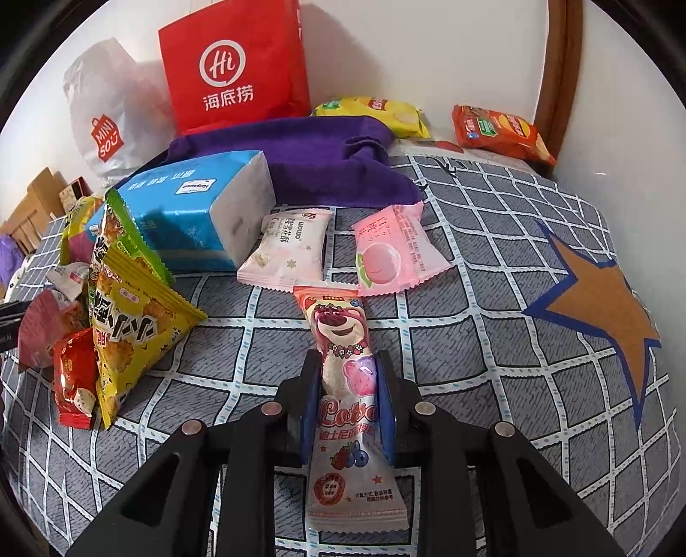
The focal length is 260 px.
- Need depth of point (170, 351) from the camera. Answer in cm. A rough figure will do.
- 13 centimeters
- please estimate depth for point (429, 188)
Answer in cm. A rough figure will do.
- 22 centimeters
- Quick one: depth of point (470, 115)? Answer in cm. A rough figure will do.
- 34 centimeters
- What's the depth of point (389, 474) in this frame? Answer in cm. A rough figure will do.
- 8 centimeters
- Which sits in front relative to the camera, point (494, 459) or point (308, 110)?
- point (494, 459)
